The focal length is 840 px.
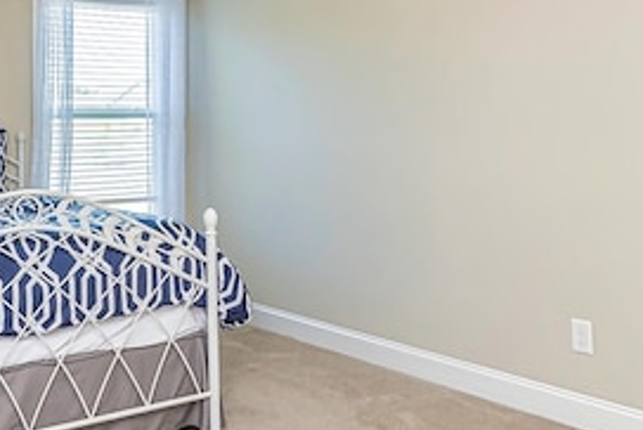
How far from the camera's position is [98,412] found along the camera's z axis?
3079mm

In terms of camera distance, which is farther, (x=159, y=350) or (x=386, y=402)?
(x=386, y=402)

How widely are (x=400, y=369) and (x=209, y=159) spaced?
80.0 inches

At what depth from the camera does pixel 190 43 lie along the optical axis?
570cm

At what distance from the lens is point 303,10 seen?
484 cm

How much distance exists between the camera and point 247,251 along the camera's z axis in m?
5.40

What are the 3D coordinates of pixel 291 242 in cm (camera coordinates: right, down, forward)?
(-19, 16, 507)

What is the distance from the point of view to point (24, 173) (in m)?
5.00

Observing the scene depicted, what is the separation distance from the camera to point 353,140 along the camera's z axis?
462cm

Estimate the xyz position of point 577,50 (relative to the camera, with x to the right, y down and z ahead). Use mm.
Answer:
(1038, -685, 3621)

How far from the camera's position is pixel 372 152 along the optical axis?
14.8ft

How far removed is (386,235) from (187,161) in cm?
186

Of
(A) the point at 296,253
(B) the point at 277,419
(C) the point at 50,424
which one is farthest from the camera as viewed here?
(A) the point at 296,253

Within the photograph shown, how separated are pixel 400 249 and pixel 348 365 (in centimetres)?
67

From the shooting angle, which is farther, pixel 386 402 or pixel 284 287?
pixel 284 287

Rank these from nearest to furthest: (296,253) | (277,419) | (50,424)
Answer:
(50,424) < (277,419) < (296,253)

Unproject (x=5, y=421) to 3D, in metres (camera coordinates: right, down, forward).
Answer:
(-1.09, 0.71, 2.84)

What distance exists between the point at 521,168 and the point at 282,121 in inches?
65.3

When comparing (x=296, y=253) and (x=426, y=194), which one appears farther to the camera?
(x=296, y=253)

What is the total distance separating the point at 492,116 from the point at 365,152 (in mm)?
813

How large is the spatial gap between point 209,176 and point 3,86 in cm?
149

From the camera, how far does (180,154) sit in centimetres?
562

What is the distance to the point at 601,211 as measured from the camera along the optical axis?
11.9ft
